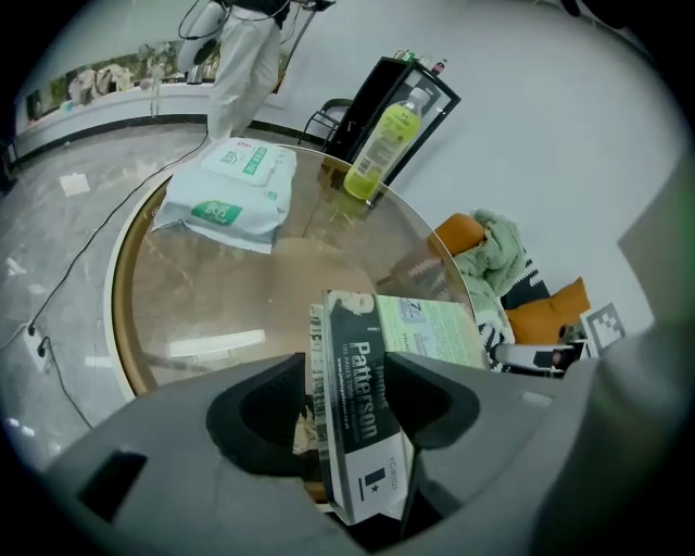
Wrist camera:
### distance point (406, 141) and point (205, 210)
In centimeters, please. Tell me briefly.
Point (406, 141) and point (205, 210) are 29.3 centimeters apart.

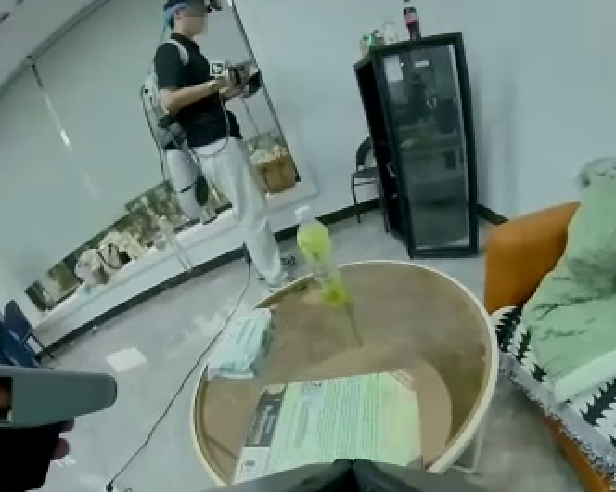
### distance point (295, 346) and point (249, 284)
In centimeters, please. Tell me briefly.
Point (295, 346) and point (249, 284) are 152.9 centimeters apart.

